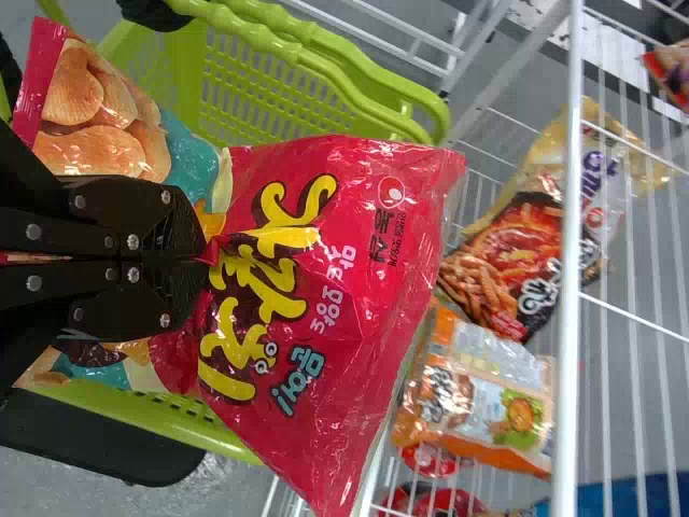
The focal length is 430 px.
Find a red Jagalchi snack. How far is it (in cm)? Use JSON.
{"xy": [366, 233], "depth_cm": 17.5}
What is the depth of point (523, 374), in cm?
48.8
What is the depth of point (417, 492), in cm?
64.4
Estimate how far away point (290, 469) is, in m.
0.161
